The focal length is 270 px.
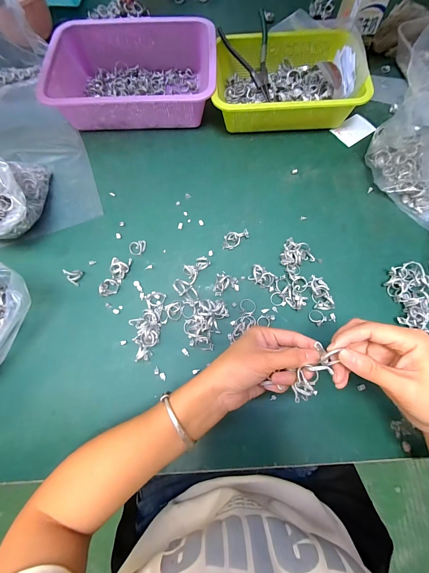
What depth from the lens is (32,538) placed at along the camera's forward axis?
0.755 ft

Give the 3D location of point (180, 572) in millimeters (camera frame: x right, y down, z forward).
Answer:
(-25, 206, 192)

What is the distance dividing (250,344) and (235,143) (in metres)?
0.40

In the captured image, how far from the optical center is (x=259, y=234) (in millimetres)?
431

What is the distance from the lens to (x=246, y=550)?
20.9 cm

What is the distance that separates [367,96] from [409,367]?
448mm

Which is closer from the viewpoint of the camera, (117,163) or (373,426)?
(373,426)

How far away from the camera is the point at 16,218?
0.36 m

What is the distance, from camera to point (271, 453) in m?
0.32

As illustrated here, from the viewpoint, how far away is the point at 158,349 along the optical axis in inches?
14.57

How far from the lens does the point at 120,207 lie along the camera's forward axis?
456 millimetres

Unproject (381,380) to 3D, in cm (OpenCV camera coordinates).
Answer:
(13.7, 7.7, 22.0)

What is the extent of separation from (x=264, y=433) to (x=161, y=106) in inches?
21.77

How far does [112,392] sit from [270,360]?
22.4 cm

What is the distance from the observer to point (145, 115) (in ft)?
1.63

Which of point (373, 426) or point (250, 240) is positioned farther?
point (250, 240)

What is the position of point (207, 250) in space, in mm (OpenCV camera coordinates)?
(-11, -57, 421)

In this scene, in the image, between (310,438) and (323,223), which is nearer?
(310,438)

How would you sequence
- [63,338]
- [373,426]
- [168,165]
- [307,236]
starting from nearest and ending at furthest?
[373,426], [63,338], [307,236], [168,165]

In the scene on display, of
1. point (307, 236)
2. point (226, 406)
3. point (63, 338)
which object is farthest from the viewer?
point (307, 236)

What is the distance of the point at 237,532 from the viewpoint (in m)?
0.22

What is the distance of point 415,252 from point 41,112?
0.76 metres

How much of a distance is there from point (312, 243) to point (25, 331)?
44.4cm
